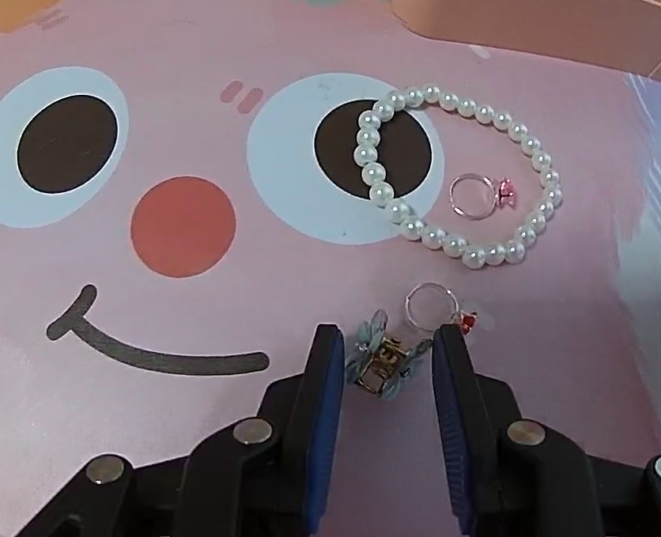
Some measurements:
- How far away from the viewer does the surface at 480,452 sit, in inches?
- approximately 3.1 in
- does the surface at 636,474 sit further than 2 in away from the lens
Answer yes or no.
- yes
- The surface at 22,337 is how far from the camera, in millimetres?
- approximately 131 mm
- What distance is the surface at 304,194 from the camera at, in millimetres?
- approximately 157 mm
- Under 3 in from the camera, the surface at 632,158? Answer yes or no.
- no
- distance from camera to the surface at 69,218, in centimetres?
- approximately 14.5 cm
